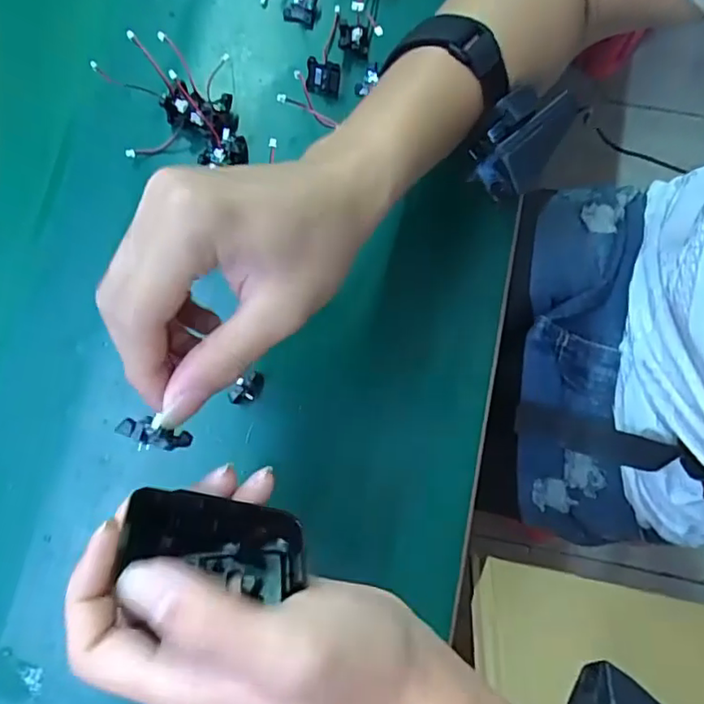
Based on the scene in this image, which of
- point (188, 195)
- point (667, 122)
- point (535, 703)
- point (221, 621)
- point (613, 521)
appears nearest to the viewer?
point (221, 621)

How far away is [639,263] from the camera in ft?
1.40

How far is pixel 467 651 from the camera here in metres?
0.34

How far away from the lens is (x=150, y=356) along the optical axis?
0.21 metres

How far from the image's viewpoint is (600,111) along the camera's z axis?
40.83 inches

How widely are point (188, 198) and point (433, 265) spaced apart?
0.628 feet

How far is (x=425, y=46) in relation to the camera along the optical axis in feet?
0.94

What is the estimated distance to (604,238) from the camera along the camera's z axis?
44.4 cm

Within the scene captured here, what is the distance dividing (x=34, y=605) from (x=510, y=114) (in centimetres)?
37.5

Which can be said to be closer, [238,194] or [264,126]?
[238,194]

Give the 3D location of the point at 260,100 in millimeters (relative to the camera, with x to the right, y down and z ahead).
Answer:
(-63, -171, 384)

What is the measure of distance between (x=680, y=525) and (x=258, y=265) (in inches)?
15.69

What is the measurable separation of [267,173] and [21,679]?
1.016ft

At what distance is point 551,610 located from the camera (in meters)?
0.39

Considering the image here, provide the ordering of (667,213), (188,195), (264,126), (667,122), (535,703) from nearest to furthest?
1. (188,195)
2. (535,703)
3. (264,126)
4. (667,213)
5. (667,122)

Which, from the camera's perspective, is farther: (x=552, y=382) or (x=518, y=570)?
(x=552, y=382)

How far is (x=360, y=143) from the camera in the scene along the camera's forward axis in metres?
0.25

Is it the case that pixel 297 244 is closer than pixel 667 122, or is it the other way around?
pixel 297 244

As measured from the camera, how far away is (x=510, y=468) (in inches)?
20.64

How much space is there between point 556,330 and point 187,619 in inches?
14.49

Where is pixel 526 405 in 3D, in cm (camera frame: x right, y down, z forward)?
(13.5, 4.1, 45.3)

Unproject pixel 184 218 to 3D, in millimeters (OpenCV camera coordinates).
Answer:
(-58, -47, 200)

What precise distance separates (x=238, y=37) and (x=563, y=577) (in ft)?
1.43
